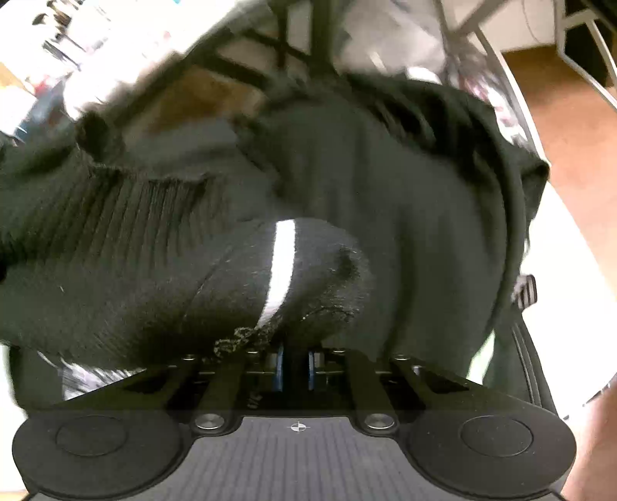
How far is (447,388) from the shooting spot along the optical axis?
6.9 cm

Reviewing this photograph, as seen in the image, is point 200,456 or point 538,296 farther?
point 538,296

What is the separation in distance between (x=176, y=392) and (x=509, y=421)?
8.3 cm

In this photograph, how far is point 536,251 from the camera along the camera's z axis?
0.701ft

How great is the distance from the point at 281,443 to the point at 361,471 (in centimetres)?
1.7

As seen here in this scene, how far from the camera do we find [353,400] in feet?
0.212

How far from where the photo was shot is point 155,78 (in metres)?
0.324

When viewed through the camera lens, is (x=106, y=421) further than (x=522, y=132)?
No

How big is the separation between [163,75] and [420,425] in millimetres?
475

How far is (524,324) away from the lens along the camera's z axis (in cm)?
20.9

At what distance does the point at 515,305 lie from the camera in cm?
21.6

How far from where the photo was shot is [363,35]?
522 millimetres

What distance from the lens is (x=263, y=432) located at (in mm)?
53

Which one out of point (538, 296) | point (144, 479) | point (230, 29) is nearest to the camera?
point (144, 479)

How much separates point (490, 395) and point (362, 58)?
764mm

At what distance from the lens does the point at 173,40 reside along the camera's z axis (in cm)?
29.5

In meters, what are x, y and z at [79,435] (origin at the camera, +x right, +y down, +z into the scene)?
(-0.045, 0.035, 0.041)

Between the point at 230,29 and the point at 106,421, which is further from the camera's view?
the point at 230,29

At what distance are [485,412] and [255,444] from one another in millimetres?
53

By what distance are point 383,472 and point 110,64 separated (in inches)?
21.68

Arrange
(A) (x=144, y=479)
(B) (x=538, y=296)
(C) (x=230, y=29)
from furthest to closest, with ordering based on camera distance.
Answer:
1. (C) (x=230, y=29)
2. (B) (x=538, y=296)
3. (A) (x=144, y=479)

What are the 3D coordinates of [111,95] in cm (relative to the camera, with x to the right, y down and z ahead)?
(-31.6, -30.4, 35.8)

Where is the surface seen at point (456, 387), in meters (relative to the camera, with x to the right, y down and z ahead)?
(0.046, 0.033, 0.067)
